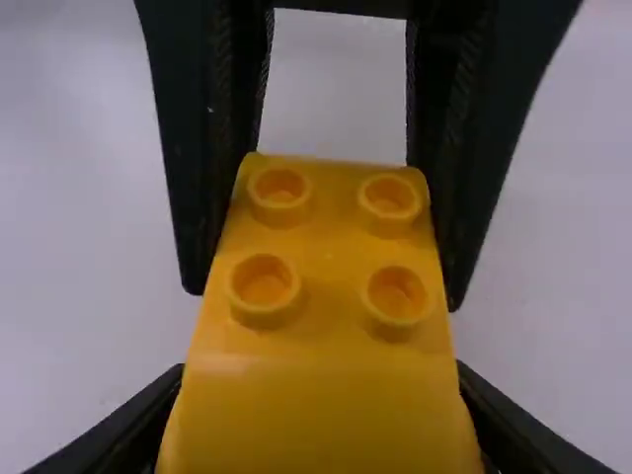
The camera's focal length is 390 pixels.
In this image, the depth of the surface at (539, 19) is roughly 5.0 cm.
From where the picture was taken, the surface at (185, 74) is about 5.3 cm away.
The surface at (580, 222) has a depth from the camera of 14.7 cm.
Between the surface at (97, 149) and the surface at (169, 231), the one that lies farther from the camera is the surface at (97, 149).
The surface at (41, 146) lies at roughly 17.3 cm from the camera.
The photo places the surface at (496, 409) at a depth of 6.7 cm.
